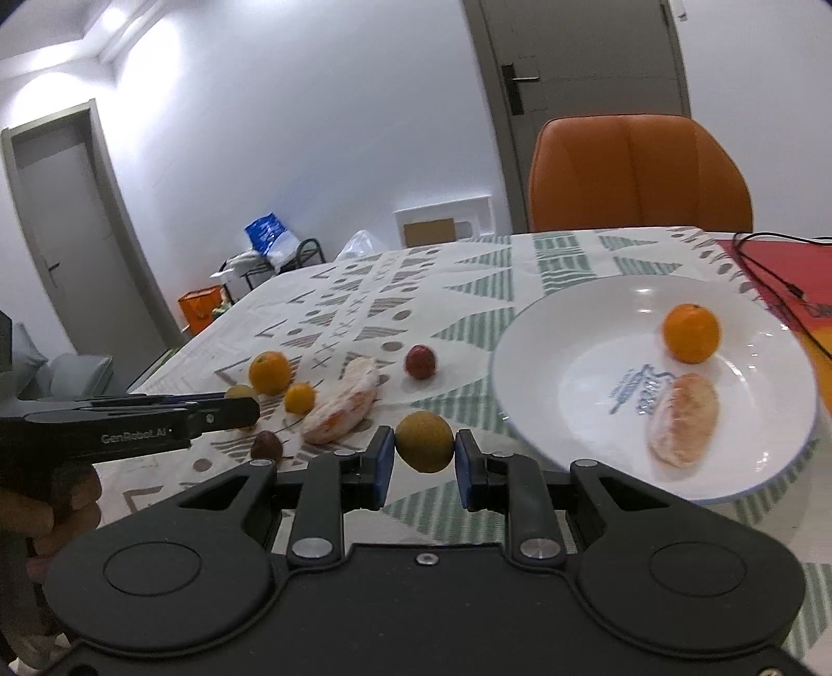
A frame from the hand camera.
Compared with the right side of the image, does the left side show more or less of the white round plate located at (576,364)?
Less
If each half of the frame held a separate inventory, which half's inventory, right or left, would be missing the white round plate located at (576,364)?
Left
